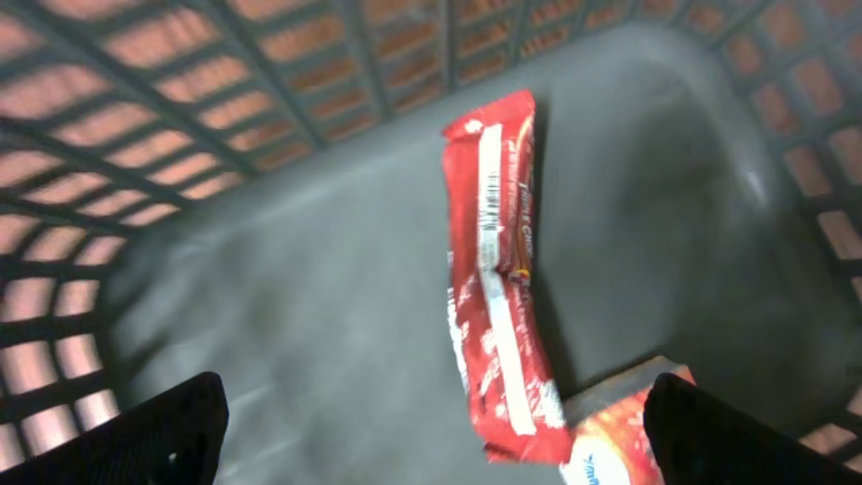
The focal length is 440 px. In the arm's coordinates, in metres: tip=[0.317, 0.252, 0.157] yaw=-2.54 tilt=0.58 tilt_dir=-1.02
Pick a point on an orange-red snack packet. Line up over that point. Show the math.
Orange-red snack packet: pixel (513, 398)
Where the gripper would land: (423, 338)
Gap right in the picture ~ 0.040 m
Gap up in the picture ~ -0.023 m
Picture right, in the arm's axes = (cos(yaw), sin(yaw)) = (cos(-2.54), sin(-2.54)) = (-0.824, -0.566)
Picture up, in the arm's axes = (-sin(yaw), cos(yaw)) = (0.566, -0.824)
Move = gap right * picture right + gap up * picture up = 0.040 * (-0.824, -0.566) + (-0.023) * (0.566, -0.824) = (-0.046, -0.004) m
Target = tip + move = (0.317, 0.252) + (-0.046, -0.004) = (0.271, 0.248) m
Length of the move = sqrt((-0.046)**2 + (-0.004)**2) = 0.046 m
Lined up already (within 0.02 m)? 0.046 >= 0.02, so no
